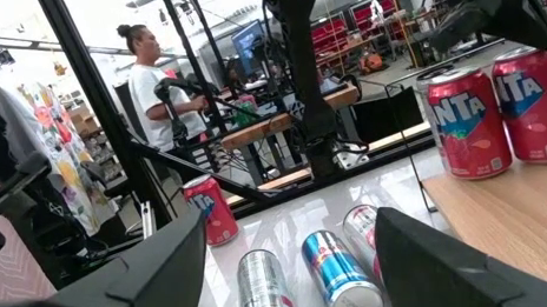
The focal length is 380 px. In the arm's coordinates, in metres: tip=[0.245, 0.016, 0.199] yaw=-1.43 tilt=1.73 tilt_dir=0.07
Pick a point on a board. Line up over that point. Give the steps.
Board: at (541, 206)
Going straight down, the gripper lands: below the picture
Error right in the picture ≈ 0.207 m
Error up in the picture ≈ 0.229 m
Picture right, in the arm's axes = (cos(yaw), sin(yaw)) = (cos(-1.43), sin(-1.43)) = (0.140, -0.990)
Picture up, in the arm's axes = (-sin(yaw), cos(yaw)) = (0.990, 0.140)
Move = error right * picture right + error up * picture up = 0.207 * (0.140, -0.990) + 0.229 * (0.990, 0.140) = (0.256, -0.173) m
Target = tip + move = (0.245, 0.016) + (0.256, -0.173) = (0.501, -0.157) m
Distance to move = sqrt(0.256^2 + (-0.173)^2) = 0.309 m
Already lined up (within 0.02 m)? 0.309 >= 0.02, so no
